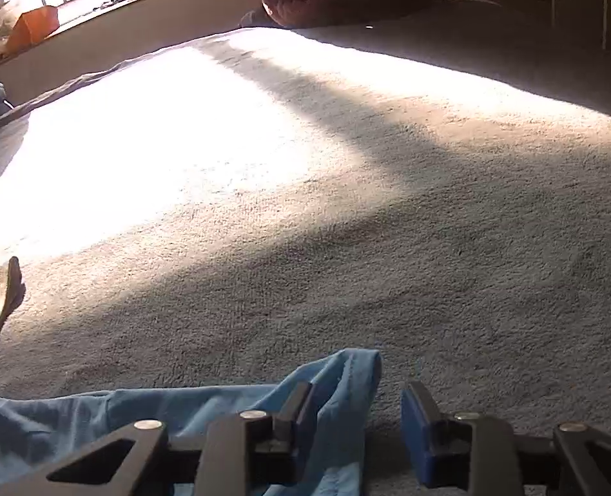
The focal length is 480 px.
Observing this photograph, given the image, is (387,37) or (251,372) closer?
(251,372)

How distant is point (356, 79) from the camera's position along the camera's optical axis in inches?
24.55

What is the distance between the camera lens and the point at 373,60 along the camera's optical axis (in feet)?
2.24

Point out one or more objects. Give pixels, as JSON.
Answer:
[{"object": "sleeve", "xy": [336, 388]}]

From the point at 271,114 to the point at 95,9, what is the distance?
2.17 metres

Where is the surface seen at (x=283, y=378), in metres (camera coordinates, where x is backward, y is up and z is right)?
(-0.277, -0.076, -0.013)

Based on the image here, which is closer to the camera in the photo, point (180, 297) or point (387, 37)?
point (180, 297)

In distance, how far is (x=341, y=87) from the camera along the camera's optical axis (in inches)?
23.93

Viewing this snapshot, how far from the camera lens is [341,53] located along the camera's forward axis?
74.5 centimetres

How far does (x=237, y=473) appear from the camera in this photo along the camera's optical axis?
0.07m

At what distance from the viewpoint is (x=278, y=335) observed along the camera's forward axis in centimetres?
30.6

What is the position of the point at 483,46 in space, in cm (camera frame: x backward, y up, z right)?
(-68.0, 32.5, 27.1)

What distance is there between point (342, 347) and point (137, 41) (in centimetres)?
196.6

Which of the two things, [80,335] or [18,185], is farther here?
[18,185]

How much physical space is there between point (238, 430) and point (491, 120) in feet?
1.48

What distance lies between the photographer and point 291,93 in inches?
25.01

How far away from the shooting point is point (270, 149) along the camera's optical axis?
1.669ft

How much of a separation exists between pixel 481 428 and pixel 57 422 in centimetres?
29.4
